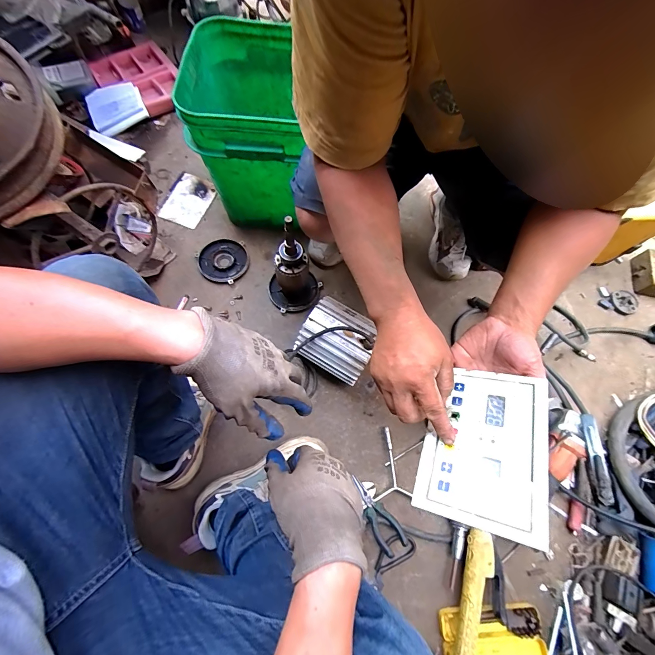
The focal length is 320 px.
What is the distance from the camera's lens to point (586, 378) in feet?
2.565

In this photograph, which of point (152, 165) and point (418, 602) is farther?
point (152, 165)

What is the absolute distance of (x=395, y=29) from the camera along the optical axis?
0.241 metres

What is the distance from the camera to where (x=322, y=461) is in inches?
12.77

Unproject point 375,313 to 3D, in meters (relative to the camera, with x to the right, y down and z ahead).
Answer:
(0.057, -0.016, 0.382)

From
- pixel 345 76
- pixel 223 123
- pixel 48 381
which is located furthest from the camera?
pixel 223 123

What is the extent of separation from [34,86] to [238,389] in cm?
55.4

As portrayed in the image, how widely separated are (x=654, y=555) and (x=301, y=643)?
0.799 m

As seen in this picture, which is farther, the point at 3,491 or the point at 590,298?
the point at 590,298

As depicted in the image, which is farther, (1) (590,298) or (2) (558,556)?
(1) (590,298)

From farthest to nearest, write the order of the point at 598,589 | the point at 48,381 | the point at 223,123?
the point at 598,589
the point at 223,123
the point at 48,381

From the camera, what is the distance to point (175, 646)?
11.53 inches

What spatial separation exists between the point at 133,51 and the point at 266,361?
1.306 m

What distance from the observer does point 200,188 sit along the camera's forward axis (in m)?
0.906

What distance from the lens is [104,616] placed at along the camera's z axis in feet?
0.941

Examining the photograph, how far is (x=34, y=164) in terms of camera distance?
453mm

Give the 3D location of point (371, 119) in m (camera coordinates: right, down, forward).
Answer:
(0.043, -0.204, 0.312)

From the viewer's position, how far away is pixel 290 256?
0.659m

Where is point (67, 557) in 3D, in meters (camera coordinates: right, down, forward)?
(-0.240, 0.212, 0.294)

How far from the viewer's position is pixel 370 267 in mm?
376

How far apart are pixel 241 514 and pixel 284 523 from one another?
25.5cm

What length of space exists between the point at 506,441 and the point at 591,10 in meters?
0.432

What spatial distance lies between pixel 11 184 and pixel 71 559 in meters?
0.475
